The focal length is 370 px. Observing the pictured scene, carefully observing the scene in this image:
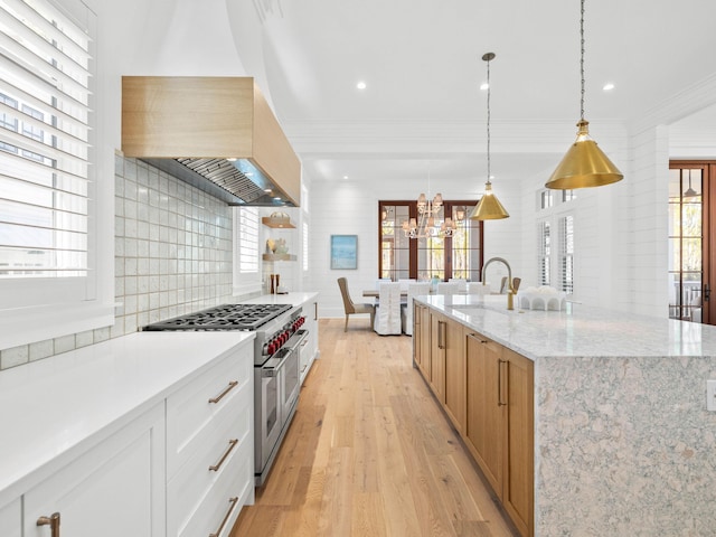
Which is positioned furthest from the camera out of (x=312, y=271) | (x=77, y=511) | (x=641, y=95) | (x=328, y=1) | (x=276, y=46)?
(x=312, y=271)

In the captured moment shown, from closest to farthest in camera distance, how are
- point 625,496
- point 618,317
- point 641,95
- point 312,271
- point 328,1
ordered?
point 625,496
point 618,317
point 328,1
point 641,95
point 312,271

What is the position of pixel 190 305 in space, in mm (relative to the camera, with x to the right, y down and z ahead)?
(-1106, 248, 2443)

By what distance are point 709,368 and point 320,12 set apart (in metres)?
3.35

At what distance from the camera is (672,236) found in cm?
522

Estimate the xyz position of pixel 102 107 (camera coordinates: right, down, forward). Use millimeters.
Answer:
(-1091, -685, 1576)

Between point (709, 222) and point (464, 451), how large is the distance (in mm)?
5419

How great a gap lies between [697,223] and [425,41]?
15.6 ft

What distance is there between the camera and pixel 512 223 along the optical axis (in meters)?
8.66

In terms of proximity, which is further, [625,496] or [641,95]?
[641,95]

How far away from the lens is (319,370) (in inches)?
165

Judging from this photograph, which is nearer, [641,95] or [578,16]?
[578,16]

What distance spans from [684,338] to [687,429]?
483mm

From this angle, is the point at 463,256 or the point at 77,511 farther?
the point at 463,256

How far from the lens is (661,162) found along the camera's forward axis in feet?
15.4

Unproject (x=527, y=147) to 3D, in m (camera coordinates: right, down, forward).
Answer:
(2.34, -1.67, 5.09)

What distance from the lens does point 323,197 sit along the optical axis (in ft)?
27.7

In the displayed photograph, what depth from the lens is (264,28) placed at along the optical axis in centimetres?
316

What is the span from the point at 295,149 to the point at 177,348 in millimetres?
4190

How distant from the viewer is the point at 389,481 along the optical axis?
202cm

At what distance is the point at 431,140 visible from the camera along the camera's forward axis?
513cm

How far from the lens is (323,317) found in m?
8.36

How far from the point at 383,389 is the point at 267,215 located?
239cm
